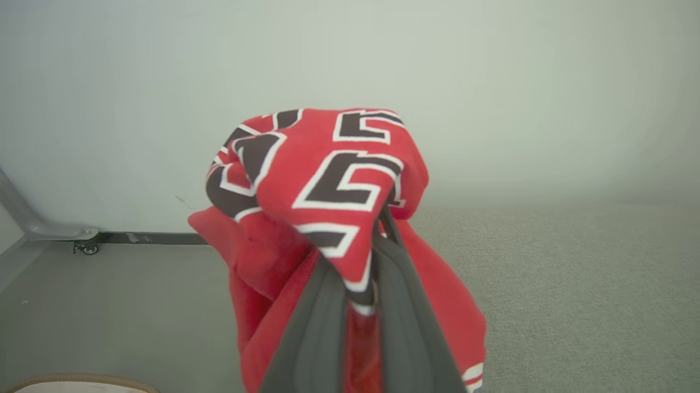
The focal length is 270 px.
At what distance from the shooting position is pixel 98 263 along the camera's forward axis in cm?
77.7

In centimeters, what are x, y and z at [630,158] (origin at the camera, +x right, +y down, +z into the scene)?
(66.3, -14.5, 62.5)

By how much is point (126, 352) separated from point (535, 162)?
1045mm

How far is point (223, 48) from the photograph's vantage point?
51.2cm

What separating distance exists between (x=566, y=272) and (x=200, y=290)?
79.6 cm

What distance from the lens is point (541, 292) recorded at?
0.31 m

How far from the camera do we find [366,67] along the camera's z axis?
1.720ft

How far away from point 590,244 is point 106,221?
1.15 metres

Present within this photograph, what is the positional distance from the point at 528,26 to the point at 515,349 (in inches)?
20.88

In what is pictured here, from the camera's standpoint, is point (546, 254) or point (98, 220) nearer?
point (546, 254)

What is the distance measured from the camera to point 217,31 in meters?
0.49

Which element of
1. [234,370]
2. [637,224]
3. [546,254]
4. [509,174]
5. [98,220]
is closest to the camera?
[546,254]

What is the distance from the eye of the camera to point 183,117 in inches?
23.55

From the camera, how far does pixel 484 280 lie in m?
0.32

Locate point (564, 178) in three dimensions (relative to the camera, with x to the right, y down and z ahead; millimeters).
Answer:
(525, -99, 666)

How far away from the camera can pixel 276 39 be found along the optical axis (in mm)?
499

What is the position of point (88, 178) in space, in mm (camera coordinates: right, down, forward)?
(-704, -107, 700)

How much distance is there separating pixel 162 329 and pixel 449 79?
0.85m

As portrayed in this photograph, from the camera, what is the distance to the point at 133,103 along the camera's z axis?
1.899 ft

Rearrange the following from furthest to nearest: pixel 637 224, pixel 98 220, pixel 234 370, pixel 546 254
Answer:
pixel 98 220 → pixel 234 370 → pixel 637 224 → pixel 546 254

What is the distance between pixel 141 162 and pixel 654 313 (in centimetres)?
98.1

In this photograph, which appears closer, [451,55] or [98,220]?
[451,55]

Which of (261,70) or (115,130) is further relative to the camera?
(115,130)
